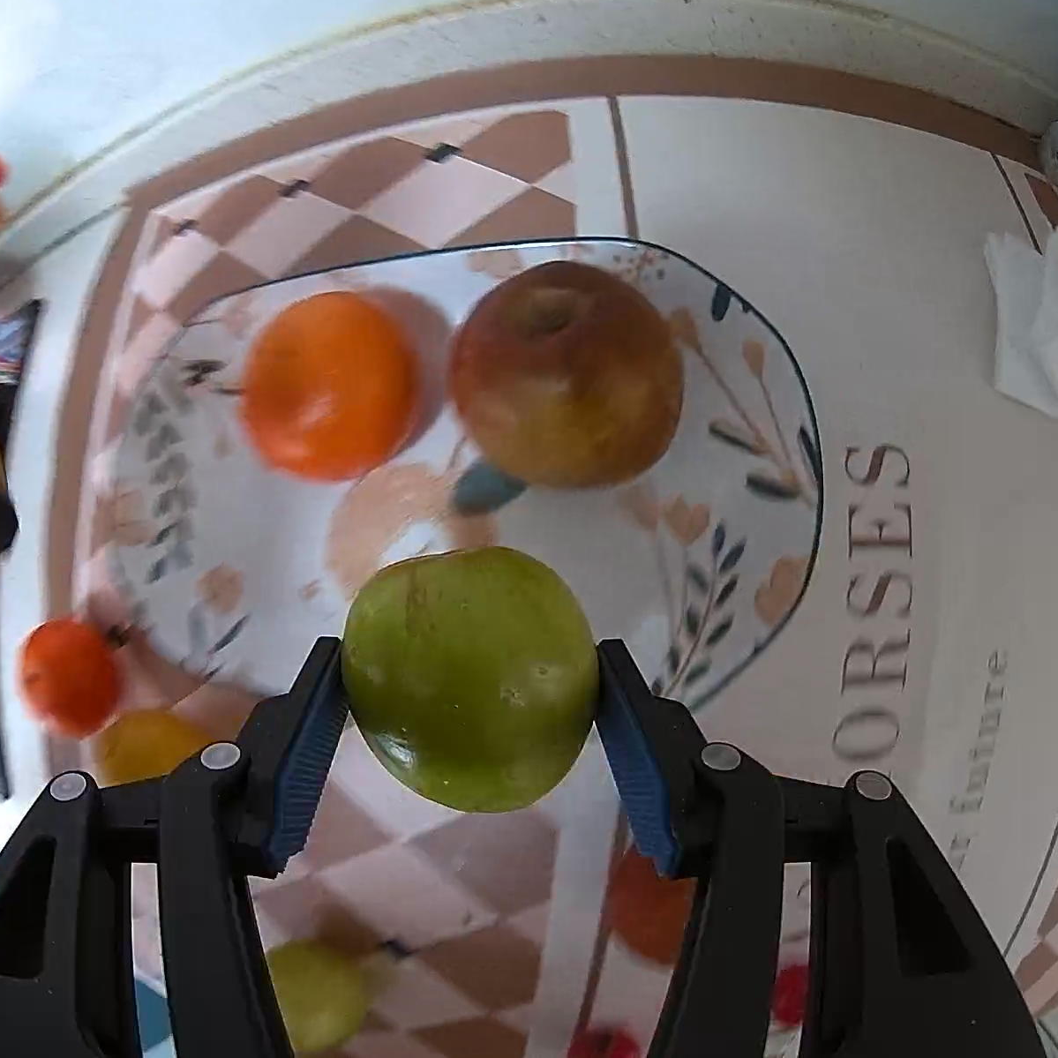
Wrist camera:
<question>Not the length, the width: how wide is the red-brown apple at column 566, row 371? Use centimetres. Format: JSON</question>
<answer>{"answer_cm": 6.2}</answer>
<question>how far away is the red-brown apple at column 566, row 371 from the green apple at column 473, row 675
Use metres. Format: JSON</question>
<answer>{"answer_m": 0.072}</answer>
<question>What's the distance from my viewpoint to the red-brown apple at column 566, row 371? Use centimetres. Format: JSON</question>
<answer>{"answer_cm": 12.3}</answer>
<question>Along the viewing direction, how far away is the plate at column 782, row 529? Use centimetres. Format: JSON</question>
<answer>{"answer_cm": 14.1}</answer>
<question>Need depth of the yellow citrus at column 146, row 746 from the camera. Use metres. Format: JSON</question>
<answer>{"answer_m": 0.167}</answer>
